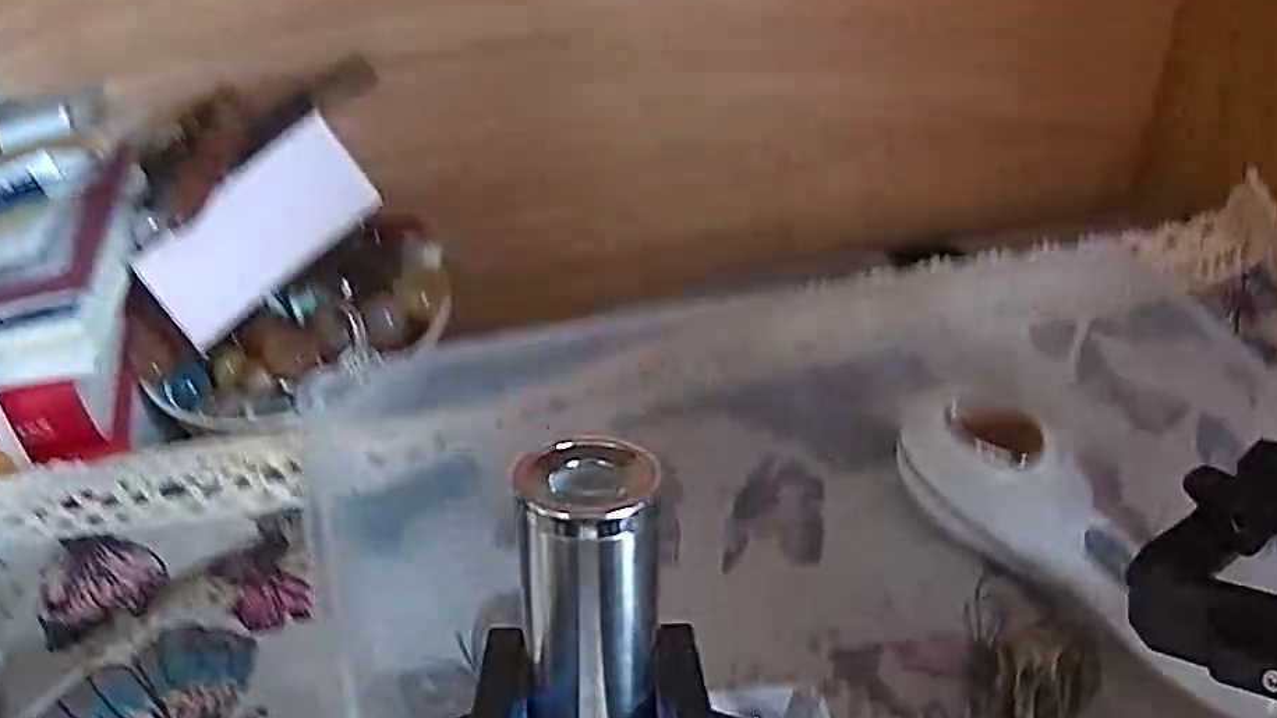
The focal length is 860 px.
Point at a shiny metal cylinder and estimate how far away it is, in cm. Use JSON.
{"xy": [582, 490], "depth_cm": 9.6}
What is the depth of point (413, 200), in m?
0.312
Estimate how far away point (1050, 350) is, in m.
0.311
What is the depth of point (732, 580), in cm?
23.4
